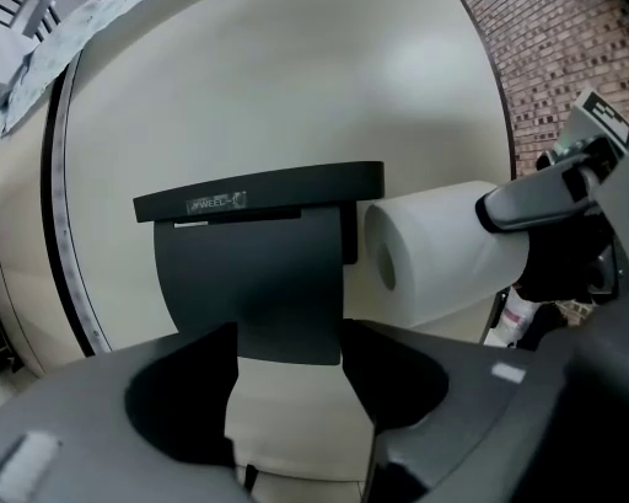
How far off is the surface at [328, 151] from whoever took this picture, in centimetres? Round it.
18 cm

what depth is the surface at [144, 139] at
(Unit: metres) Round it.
0.17 m

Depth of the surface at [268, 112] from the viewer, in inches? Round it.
7 in

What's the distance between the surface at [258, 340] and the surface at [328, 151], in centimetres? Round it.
18 cm

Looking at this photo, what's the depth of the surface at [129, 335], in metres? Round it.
0.30 m

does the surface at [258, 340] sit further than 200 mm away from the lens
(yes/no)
No

